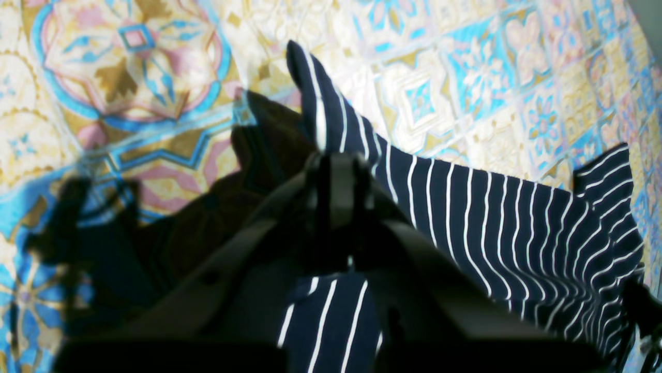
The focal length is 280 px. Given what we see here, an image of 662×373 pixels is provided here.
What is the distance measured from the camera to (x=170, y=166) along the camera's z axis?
0.151m

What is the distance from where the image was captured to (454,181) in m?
0.241

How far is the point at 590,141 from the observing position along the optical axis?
37.9 cm

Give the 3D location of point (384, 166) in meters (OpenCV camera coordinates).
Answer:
(0.034, -0.016, 0.204)

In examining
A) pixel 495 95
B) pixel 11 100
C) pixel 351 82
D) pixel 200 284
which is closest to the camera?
pixel 200 284

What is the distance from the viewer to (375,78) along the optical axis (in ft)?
0.696

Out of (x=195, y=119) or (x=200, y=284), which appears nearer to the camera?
(x=200, y=284)

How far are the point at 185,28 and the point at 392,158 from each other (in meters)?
0.151

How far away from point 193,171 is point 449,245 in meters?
0.201

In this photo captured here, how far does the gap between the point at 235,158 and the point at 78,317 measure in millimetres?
108

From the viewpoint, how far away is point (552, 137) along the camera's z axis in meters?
0.333

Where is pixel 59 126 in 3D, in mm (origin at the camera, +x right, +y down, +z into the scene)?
(-130, -30, 130)

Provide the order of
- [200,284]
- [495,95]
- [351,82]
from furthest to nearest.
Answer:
[495,95], [351,82], [200,284]

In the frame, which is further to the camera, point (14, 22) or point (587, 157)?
point (587, 157)

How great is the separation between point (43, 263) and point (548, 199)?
1.411ft

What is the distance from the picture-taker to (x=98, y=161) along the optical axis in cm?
13.7

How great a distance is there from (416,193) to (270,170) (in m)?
0.113

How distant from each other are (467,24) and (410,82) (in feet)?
0.317

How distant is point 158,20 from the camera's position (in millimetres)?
148

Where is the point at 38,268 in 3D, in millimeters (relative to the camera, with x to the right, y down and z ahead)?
(-137, 36, 126)

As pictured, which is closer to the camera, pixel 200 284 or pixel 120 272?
pixel 200 284

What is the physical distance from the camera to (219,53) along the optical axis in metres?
0.161

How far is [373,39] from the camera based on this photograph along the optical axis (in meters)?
0.212
